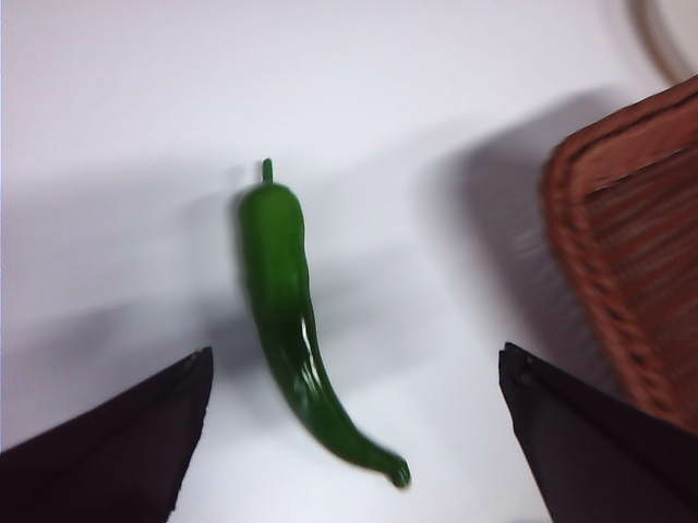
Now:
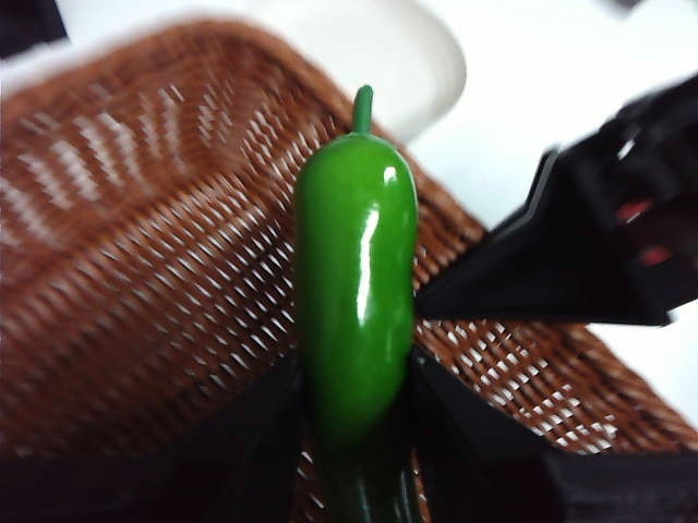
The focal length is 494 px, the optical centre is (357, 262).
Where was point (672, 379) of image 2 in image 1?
out of view
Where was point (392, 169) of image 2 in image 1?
moved
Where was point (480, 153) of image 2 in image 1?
out of view
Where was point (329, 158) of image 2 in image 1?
moved
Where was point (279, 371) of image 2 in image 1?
on the gripper
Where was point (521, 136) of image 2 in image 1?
out of view
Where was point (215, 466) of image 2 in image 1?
on the gripper
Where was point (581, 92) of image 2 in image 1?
out of view
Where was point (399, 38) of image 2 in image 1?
out of view
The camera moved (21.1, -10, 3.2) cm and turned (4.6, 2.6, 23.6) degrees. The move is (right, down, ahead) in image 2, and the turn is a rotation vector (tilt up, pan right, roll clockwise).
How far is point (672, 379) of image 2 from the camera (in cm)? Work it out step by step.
Match in image 1: out of view, so can't triangulate
Estimated depth ≈ 37.2 cm
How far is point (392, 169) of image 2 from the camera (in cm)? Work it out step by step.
Match in image 1: it moved, so can't triangulate
Estimated depth ≈ 11.1 cm
